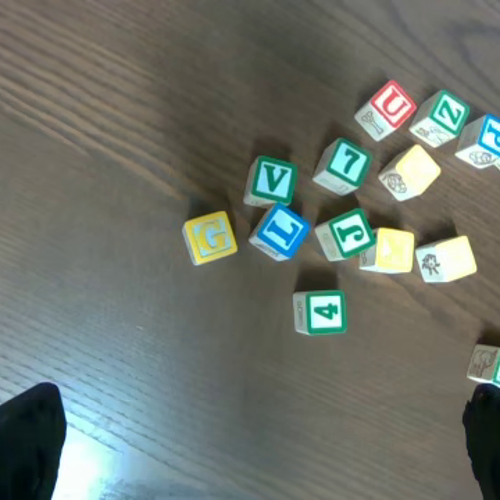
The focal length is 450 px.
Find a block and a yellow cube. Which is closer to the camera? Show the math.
Block: at (207, 231), depth ≈ 31.0 cm
Yellow cube: at (411, 172), depth ≈ 34.9 cm
Depths: 31.0 < 34.9
Closer: block
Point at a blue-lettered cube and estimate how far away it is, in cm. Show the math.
Pixel: (278, 236)
Endpoints: (267, 253), (294, 212)
Size in pixels = √((294 − 267)² + (253 − 212)²) = 49 px
Real size ≈ 3.5 cm
Distance = focal length × real size ÷ size in pixels = 450 × 3.5 ÷ 49 = 32.1 cm
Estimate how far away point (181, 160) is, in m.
0.34
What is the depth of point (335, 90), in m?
0.38
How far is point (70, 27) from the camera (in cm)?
33.2
